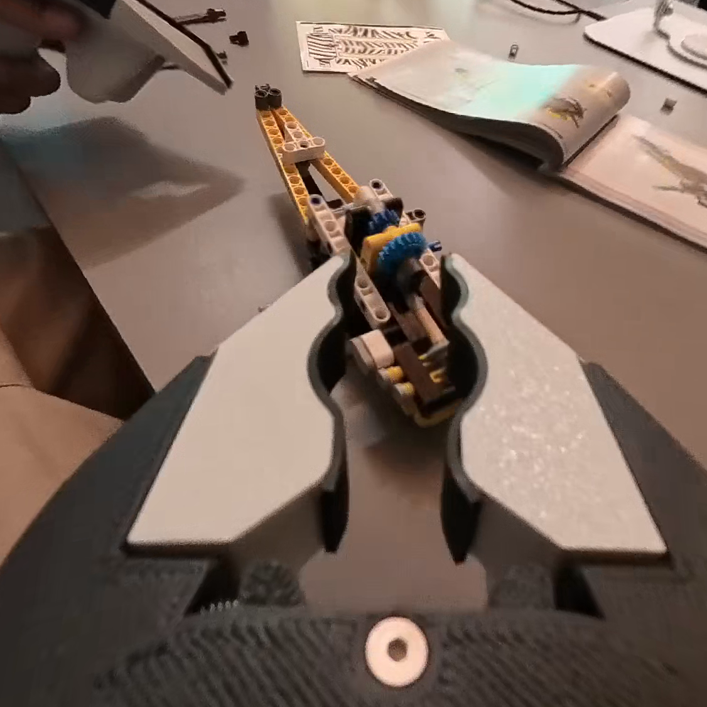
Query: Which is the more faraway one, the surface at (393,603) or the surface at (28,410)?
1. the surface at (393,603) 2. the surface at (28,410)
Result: 2. the surface at (28,410)
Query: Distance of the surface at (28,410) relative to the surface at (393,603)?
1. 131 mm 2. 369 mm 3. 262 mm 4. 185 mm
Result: 4. 185 mm
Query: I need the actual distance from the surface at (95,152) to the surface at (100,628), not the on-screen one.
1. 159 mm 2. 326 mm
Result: 2. 326 mm
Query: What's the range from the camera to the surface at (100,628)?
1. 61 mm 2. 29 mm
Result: 1. 61 mm
